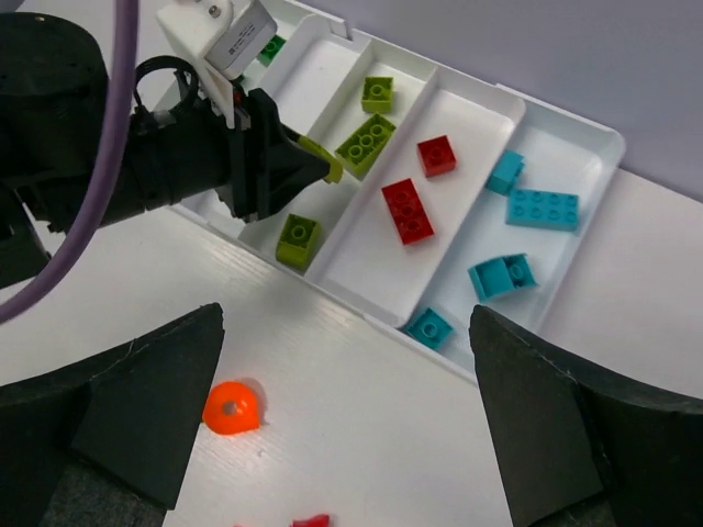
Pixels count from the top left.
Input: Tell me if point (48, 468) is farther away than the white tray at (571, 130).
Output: No
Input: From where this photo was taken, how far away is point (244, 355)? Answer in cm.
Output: Roughly 42.8 cm.
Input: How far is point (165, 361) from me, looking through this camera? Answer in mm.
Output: Point (165, 361) sits about 107 mm away.
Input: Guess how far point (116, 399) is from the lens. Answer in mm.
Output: Depth: 87 mm.
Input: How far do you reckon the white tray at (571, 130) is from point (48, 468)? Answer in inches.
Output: They're about 18.7 in apart.
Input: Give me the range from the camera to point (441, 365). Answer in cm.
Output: 40.2 cm, roughly.
